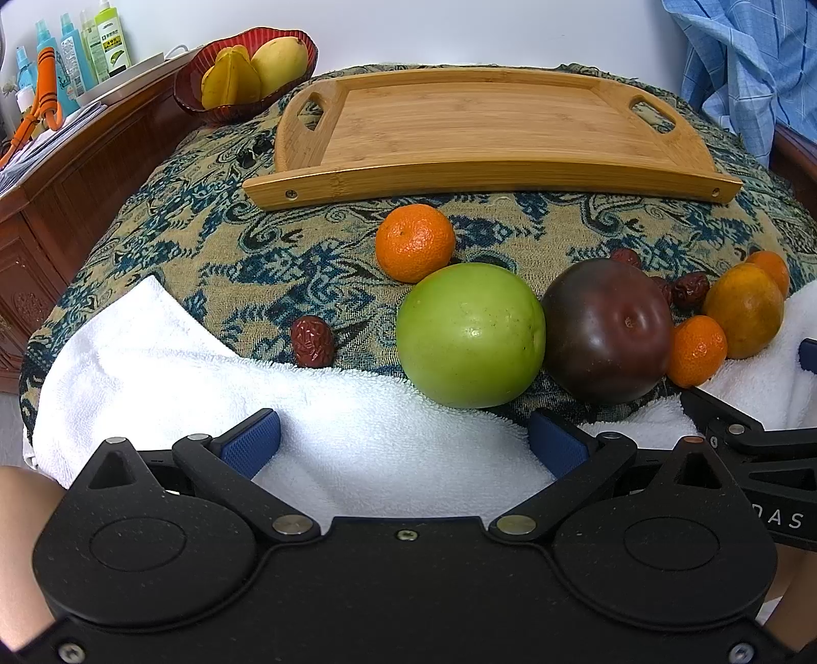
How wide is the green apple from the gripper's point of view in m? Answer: 0.057 meters
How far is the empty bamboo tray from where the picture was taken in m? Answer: 0.226 meters
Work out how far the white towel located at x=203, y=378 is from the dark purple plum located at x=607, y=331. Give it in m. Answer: 0.179 meters
